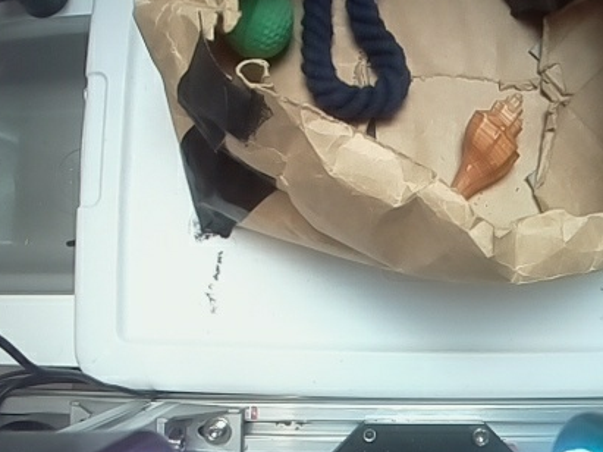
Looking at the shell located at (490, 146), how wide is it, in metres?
0.031 metres or so.
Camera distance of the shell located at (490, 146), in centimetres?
Around 26.4 centimetres.
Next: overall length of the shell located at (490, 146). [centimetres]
Looks like 5.2 centimetres.
